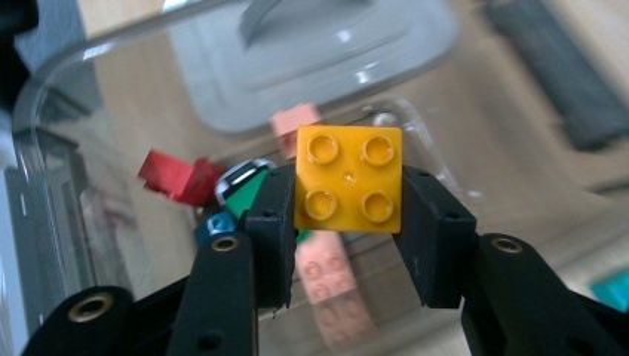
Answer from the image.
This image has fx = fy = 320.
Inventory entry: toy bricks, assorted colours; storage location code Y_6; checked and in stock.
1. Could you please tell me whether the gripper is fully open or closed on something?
Closed on a brick
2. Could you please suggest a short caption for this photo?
Gripper holding a yellow-orange toy brick
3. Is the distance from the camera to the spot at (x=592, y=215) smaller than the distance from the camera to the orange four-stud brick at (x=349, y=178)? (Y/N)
N
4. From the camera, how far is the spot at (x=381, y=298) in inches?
9.1 inches
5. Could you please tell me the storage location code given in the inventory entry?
Y_6
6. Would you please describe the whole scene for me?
A black two-fingered gripper holds a yellow-orange brick with four studs above a clear plastic container. Inside the container are a few other pieces, including red, pink, green and blue ones. A translucent grey lid-like object with a handle and a dark elongated object are blurred in the background.
